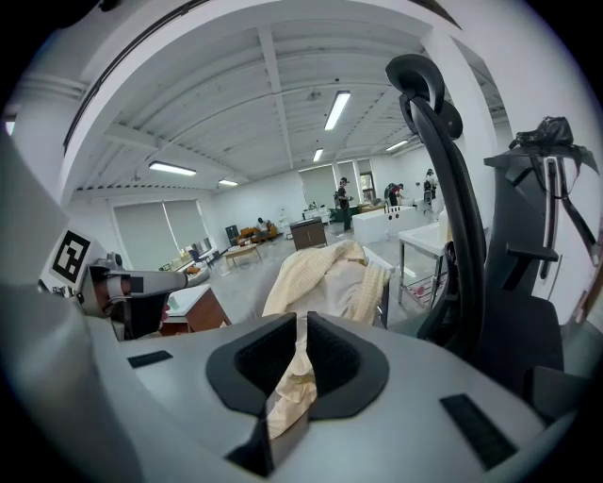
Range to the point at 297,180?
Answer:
194.7 in
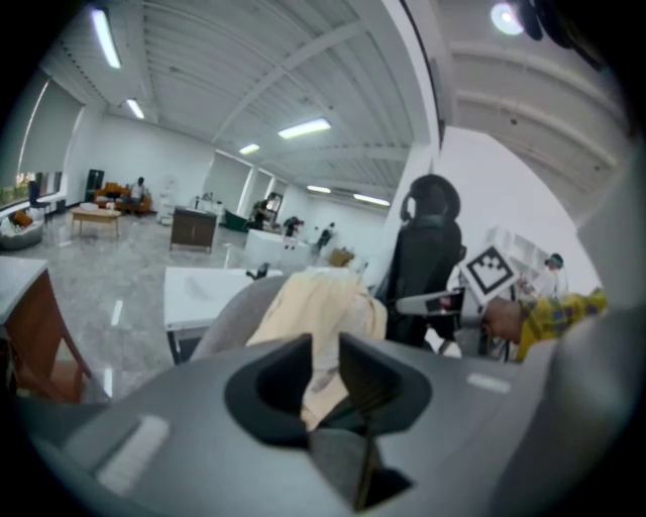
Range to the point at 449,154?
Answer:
75.6 in
